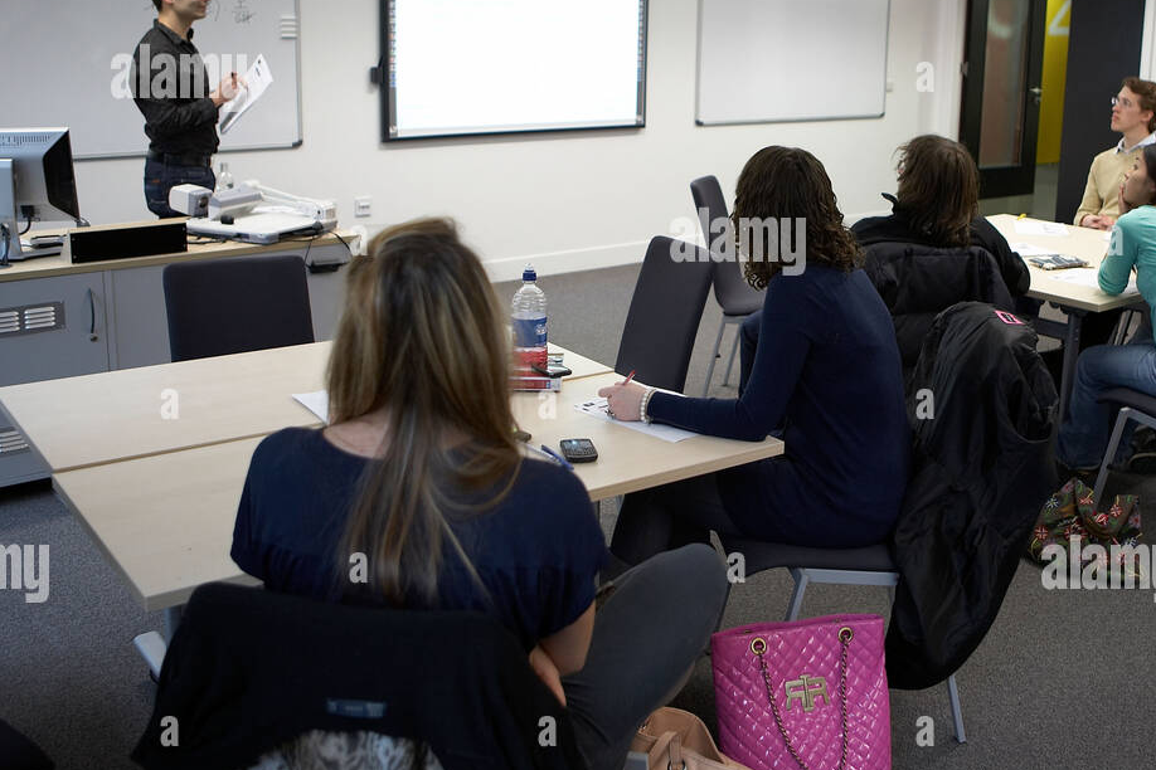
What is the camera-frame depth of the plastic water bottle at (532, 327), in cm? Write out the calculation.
Opposite edges: (528, 267), (532, 372)
True size across the view ≈ 25.4 cm
Apparent size = √((532 − 528)² + (372 − 267)²) = 105 px
Focal length ≈ 1270 px
Distance = focal length × true size ÷ apparent size = 1270 × 25.4 ÷ 105 = 307.2 cm
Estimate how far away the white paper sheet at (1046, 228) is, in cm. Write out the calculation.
Opposite edges: (1014, 224), (1070, 231)
True size across the view ≈ 24.2 cm
Apparent size = √((1070 − 1014)² + (231 − 224)²) = 56 px
Distance = focal length × true size ÷ apparent size = 1270 × 24.2 ÷ 56 = 548.8 cm
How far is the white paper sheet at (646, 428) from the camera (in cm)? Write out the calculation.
Opposite edges: (581, 401), (684, 441)
True size across the view ≈ 23.5 cm
Apparent size = √((684 − 581)² + (441 − 401)²) = 110 px
Distance = focal length × true size ÷ apparent size = 1270 × 23.5 ÷ 110 = 271.3 cm
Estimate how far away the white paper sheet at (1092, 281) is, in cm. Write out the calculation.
Opposite edges: (1052, 275), (1137, 286)
True size across the view ≈ 31.0 cm
Apparent size = √((1137 − 1052)² + (286 − 275)²) = 86 px
Distance = focal length × true size ÷ apparent size = 1270 × 31.0 ÷ 86 = 457.8 cm
